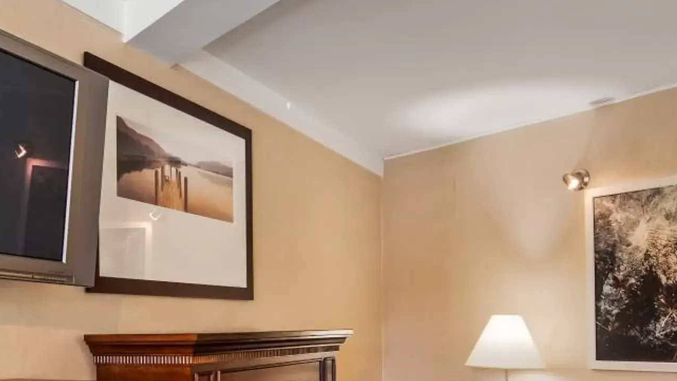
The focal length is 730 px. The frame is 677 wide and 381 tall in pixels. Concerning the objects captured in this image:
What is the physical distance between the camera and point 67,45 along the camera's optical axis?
2558mm

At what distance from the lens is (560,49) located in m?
3.54

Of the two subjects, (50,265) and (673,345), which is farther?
(673,345)

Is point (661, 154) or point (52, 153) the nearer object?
point (52, 153)

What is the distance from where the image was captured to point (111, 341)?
2.41m

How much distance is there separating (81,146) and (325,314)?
2429 mm

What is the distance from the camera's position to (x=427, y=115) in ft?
14.8

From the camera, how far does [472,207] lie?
4832mm

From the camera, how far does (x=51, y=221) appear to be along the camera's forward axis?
2111 millimetres

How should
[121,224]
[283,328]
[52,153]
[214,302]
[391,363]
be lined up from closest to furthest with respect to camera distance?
[52,153] < [121,224] < [214,302] < [283,328] < [391,363]

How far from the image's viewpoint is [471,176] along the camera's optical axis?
489 centimetres

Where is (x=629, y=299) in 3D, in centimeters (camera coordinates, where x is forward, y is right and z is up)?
(401, 154, -60)

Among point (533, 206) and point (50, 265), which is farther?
point (533, 206)

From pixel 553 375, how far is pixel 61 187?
3.16 metres

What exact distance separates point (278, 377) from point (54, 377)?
929mm

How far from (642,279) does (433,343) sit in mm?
1425

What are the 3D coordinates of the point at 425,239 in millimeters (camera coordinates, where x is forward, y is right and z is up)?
(5036, 578, -346)

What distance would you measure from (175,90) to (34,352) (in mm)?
1345

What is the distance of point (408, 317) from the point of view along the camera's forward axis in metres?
5.04

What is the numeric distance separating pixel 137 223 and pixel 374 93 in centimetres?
171

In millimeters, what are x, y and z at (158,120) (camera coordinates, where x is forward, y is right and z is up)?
(2992, -740, 280)

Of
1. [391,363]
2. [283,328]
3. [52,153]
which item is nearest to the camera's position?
[52,153]

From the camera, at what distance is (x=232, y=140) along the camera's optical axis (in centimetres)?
354
